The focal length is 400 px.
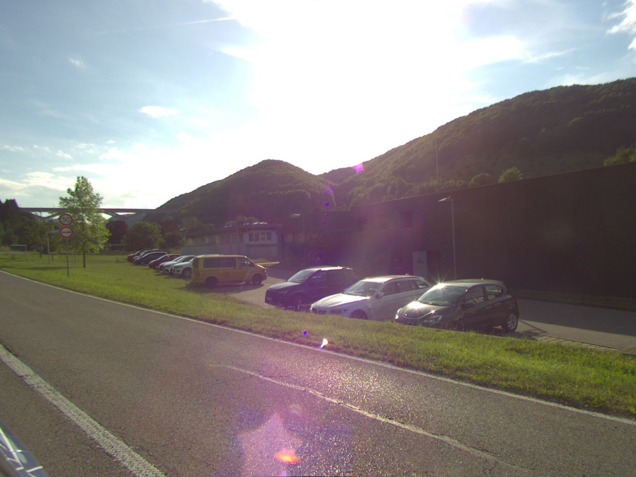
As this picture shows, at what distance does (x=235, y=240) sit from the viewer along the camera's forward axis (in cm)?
6572

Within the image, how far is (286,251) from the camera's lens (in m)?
38.7

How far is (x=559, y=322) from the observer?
1280 centimetres

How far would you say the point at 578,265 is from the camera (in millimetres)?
18576

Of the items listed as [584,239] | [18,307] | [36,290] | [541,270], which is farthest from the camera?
[541,270]

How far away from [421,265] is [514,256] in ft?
20.3

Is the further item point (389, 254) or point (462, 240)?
point (389, 254)

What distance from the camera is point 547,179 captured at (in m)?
19.5

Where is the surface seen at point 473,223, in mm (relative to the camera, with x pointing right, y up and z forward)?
(9089, 870, 23166)

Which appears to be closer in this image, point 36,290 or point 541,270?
point 36,290

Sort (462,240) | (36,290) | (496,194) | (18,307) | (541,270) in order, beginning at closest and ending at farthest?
(18,307), (36,290), (541,270), (496,194), (462,240)

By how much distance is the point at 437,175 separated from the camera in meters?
39.8

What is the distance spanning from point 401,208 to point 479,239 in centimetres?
666

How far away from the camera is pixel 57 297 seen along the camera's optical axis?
38.8ft

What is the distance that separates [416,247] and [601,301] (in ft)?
39.8

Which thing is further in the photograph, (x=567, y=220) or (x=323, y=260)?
(x=323, y=260)

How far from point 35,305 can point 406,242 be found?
73.0 feet

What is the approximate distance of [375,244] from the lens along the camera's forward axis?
3103 centimetres

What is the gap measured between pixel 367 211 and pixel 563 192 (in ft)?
48.4

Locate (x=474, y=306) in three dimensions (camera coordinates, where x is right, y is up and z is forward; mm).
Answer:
(4056, -1705, 10289)

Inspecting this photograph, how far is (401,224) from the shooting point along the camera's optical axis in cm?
2851

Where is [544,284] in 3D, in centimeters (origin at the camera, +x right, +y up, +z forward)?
(1136, -224, 1988)

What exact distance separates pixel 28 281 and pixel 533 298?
2241cm
